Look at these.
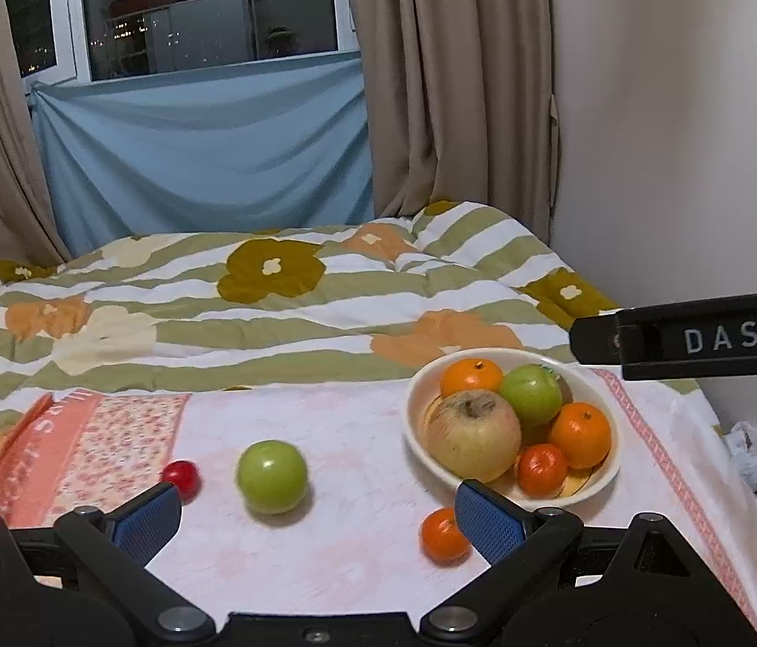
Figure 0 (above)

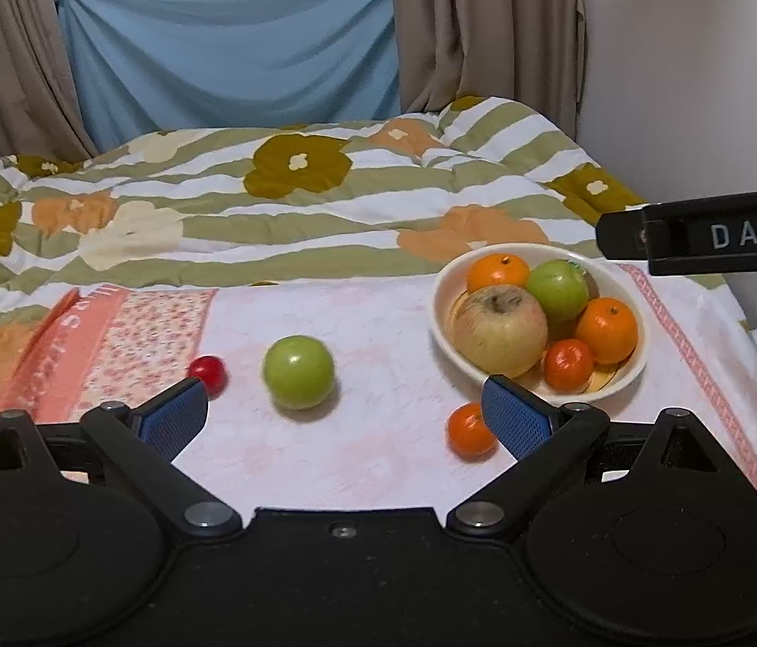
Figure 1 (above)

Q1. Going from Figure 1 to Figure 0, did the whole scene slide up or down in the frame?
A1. down

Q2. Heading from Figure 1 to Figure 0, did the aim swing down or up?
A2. up

